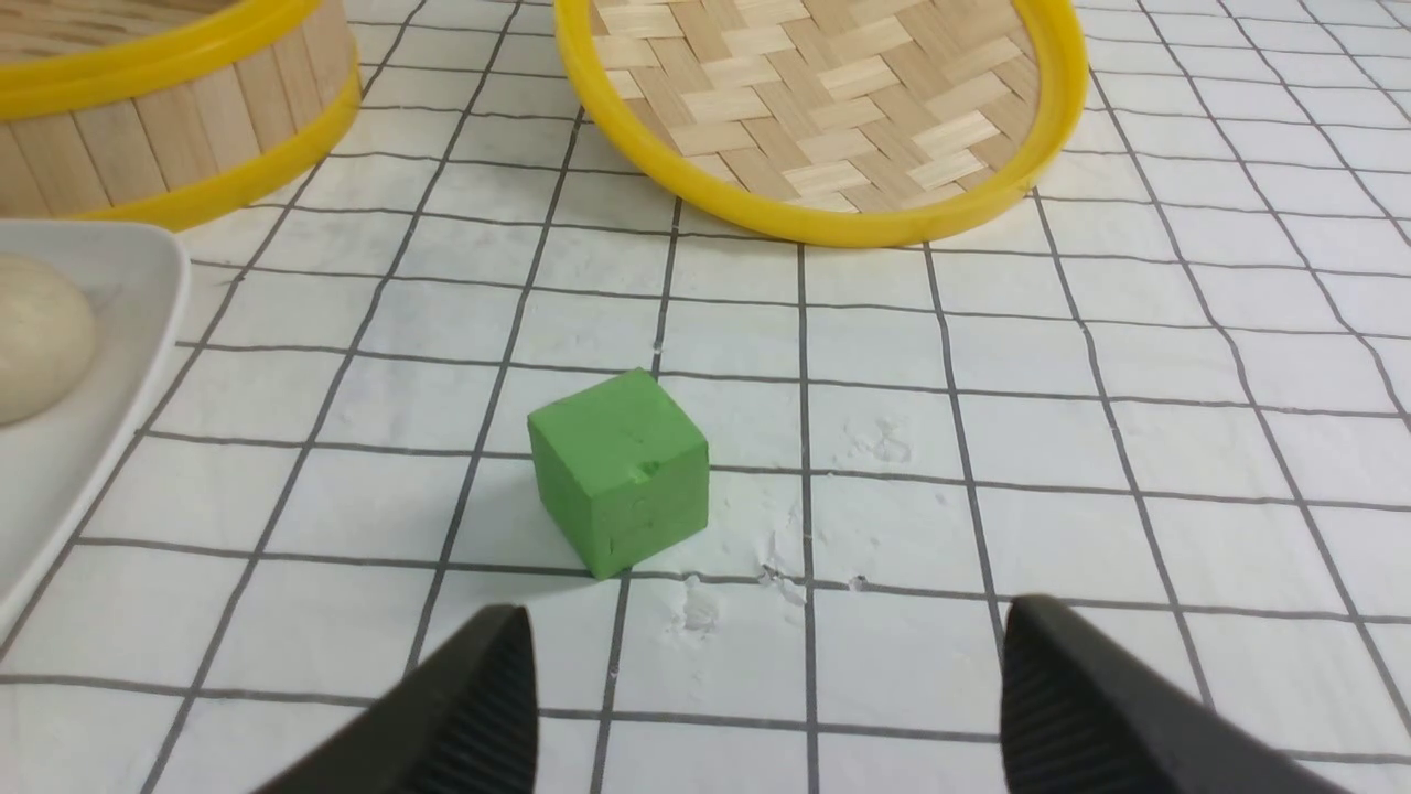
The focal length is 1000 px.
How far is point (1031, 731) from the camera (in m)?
0.108
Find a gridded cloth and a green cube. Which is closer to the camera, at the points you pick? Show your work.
Gridded cloth: at (1102, 386), depth ≈ 32.5 cm
Green cube: at (620, 471), depth ≈ 24.2 cm
Comparison: 24.2 < 32.5
Answer: green cube
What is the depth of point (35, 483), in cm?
27.1
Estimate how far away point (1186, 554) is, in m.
0.275
